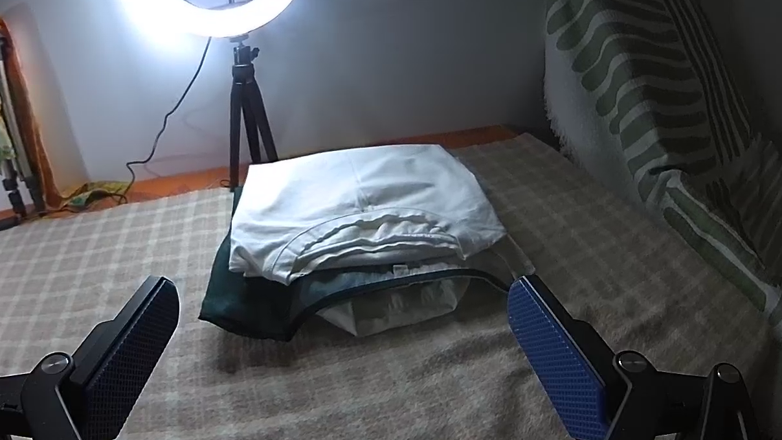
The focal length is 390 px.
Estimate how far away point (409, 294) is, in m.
0.345
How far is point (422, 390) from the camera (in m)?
0.275
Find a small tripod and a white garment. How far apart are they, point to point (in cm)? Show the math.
Small tripod: pixel (248, 102), depth: about 55.8 cm
White garment: pixel (388, 204), depth: about 40.3 cm
Difference across the image: about 22.4 cm
Depth difference = 55.8 - 40.3 = 15.5 cm
Distance = sqrt(difference across the image^2 + depth difference^2) = sqrt(22.4^2 + 15.5^2) = 27.2 cm
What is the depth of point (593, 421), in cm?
5.3
